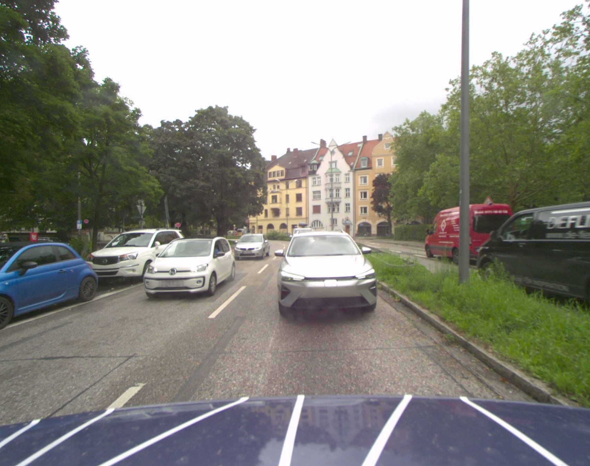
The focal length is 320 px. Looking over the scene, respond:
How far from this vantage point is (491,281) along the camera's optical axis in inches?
234

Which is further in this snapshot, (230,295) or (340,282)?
(230,295)

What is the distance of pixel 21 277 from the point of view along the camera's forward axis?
5876 millimetres

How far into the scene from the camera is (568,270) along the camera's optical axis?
17.4ft

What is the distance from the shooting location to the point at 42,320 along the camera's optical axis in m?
6.67

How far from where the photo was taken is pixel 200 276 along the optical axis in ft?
25.2

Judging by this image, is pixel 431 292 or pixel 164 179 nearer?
pixel 431 292

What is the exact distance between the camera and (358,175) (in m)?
73.9

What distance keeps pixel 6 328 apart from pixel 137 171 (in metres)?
16.2

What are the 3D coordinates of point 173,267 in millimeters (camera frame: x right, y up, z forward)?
(-2910, -838, 7680)

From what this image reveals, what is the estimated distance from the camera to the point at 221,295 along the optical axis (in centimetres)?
858

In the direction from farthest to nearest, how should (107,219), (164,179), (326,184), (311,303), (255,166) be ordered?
1. (326,184)
2. (107,219)
3. (255,166)
4. (164,179)
5. (311,303)

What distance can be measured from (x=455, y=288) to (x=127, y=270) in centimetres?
921

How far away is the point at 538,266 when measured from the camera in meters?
6.03

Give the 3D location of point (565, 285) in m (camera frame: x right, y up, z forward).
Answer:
(4.71, -0.91, 5.40)

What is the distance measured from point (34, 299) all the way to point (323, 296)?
556 cm

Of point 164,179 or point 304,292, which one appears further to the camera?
point 164,179

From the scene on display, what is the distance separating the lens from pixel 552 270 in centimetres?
564

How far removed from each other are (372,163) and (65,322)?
72.3 meters

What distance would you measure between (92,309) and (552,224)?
9.96 m

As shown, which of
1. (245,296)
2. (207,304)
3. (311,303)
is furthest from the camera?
(245,296)

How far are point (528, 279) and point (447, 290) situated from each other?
206 centimetres

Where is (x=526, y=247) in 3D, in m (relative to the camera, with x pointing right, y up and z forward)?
(4.75, -0.29, 6.38)
